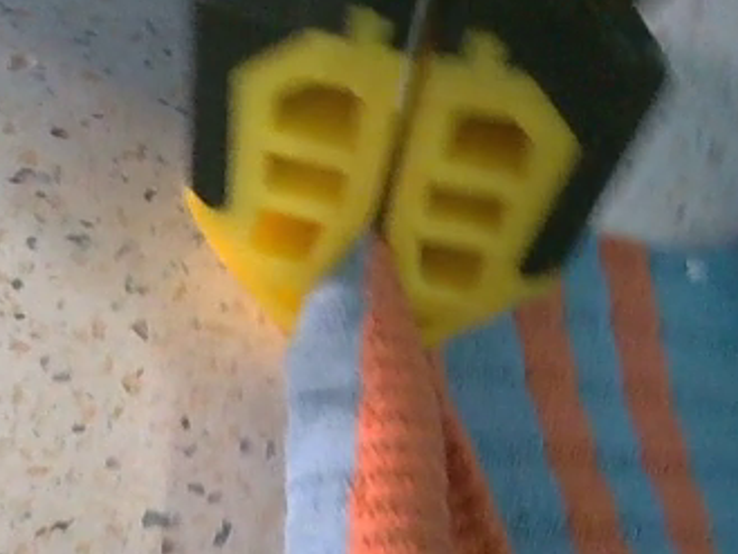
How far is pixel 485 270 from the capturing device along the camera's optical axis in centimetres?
12.4

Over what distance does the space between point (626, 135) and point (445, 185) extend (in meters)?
0.023

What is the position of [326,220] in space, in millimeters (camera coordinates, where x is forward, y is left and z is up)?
(120, 6, 7)

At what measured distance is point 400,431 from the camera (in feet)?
0.380

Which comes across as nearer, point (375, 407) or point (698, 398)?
point (375, 407)

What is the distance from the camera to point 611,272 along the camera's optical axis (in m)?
0.172

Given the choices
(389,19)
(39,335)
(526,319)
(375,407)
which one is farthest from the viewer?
(526,319)

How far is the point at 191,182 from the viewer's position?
0.119m

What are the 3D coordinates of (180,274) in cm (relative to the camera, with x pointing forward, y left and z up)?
(15.2, 3.3, 0.0)

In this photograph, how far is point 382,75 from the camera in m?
0.102

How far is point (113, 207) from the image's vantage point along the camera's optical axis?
153 millimetres

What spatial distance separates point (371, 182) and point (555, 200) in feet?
0.075

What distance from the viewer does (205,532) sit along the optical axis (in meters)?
0.135

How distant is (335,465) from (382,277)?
0.027 meters

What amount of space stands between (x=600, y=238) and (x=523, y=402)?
38 millimetres

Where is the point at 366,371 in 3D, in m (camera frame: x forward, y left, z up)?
(0.119, 0.000, -0.013)

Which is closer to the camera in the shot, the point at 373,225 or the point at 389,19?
the point at 389,19

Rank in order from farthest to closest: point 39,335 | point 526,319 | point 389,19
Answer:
point 526,319, point 39,335, point 389,19

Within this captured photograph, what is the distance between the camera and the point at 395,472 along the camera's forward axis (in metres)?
0.113

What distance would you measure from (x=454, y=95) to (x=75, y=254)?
0.076 meters

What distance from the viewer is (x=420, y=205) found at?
116 millimetres

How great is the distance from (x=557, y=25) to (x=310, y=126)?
32mm

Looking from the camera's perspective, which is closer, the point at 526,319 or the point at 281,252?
the point at 281,252
